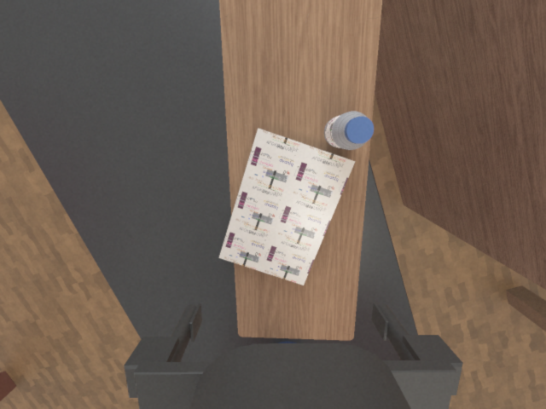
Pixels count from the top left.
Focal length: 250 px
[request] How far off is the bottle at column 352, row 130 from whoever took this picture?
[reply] It's 0.288 meters away.
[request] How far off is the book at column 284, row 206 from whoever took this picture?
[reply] It's 0.411 meters away.
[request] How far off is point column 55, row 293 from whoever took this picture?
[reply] It's 1.645 meters away.
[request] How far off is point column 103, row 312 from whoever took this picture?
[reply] It's 1.662 meters away.
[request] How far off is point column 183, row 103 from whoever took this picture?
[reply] It's 0.410 meters away.
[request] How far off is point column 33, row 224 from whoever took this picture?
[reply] It's 1.524 meters away.
